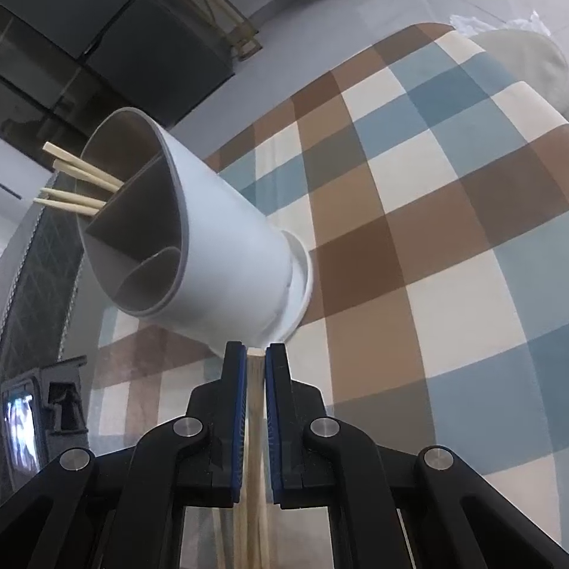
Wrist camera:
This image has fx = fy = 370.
Input: Could you tell me whether the holder would fit into a gap 3.2 inches wide? Reply YES or NO.
Output: NO
Input: Estimate depth: the holder. (Unit: inches) No need to be exact. Use a full sentence.
Output: From the viewpoint of this photo, the holder is 8 inches away.
Input: depth of the dark cabinet
(Unit: inches) No need to be exact. Use a full sentence.
Output: The dark cabinet has a depth from the camera of 50 inches.
Input: How long is the holder in actual size? (Unit: inches) No need to be exact. Use a full sentence.
Output: The overall length of the holder works out to 6 inches.
Input: How far do you reckon the dark cabinet at [37, 23] is from the holder at [198, 250]? (Unit: inches) No need to be exact. Use a full sentence.
Output: The real-world distance between the dark cabinet and the holder is approximately 73 inches.
